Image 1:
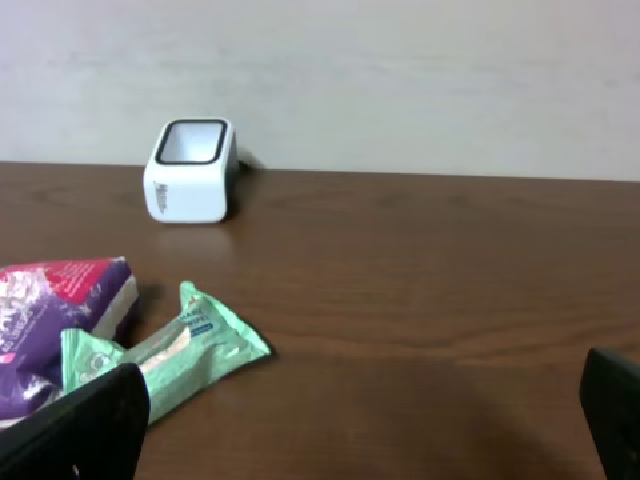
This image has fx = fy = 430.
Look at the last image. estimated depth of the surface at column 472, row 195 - 533 millimetres
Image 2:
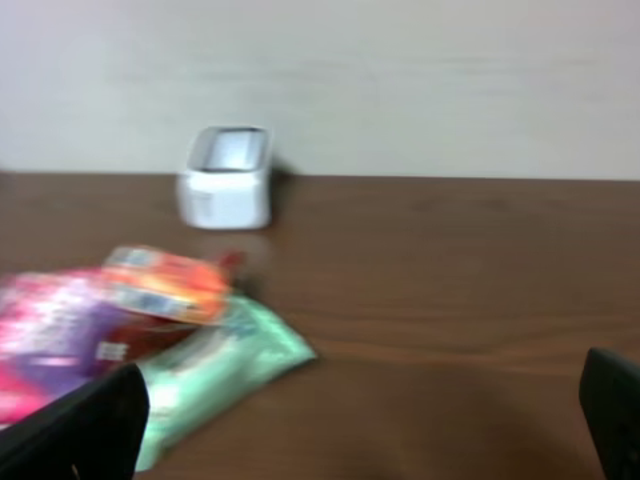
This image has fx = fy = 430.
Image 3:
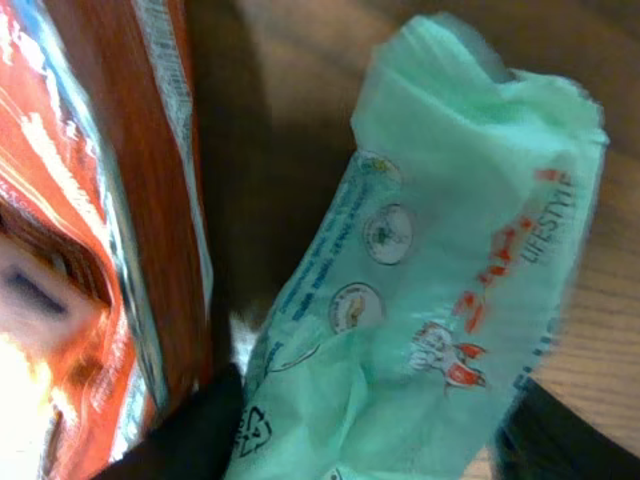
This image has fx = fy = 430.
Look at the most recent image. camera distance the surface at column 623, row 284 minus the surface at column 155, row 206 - 53 millimetres
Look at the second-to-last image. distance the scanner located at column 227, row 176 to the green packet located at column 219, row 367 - 247 millimetres
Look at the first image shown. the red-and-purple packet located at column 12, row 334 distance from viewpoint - 272 millimetres
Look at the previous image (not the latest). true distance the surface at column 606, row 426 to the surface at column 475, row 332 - 257 millimetres
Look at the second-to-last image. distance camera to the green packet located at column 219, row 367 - 278 millimetres
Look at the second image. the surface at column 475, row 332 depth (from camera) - 328 millimetres
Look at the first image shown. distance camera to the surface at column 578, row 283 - 374 millimetres
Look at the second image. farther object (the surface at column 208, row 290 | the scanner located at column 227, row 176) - the scanner located at column 227, row 176
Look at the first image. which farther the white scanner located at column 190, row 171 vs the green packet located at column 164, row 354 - the white scanner
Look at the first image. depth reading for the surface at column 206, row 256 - 437 millimetres
